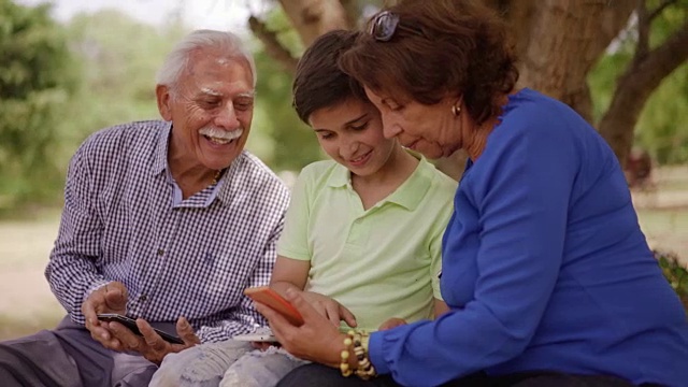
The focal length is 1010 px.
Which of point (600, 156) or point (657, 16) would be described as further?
point (657, 16)

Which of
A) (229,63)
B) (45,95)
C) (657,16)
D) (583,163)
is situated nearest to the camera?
(583,163)

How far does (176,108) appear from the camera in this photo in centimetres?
343

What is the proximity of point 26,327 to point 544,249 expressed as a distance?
7.74 meters

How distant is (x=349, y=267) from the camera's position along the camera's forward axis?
283cm

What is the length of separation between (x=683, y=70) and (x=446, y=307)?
664 cm

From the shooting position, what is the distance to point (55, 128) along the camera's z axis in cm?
1462

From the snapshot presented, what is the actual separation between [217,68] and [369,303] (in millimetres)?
1051

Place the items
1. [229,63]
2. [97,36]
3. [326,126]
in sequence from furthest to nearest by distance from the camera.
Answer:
1. [97,36]
2. [229,63]
3. [326,126]

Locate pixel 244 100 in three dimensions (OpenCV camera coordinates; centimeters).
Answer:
(-33, -31, 338)

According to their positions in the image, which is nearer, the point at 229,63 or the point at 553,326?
the point at 553,326

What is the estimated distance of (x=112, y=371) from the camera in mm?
3330

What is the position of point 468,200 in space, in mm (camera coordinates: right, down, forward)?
(285, 16, 2314)

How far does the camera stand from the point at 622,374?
2184 mm

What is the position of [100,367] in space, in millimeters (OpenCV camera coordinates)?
(-813, 580, 3363)

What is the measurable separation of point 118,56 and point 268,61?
6819mm

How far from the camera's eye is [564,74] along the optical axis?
12.7 feet

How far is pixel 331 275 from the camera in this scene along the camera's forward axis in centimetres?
287

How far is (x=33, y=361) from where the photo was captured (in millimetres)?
3217

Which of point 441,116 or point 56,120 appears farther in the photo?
point 56,120

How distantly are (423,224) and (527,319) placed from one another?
2.27 ft

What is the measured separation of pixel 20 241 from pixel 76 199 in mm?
11520

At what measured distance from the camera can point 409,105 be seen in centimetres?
235
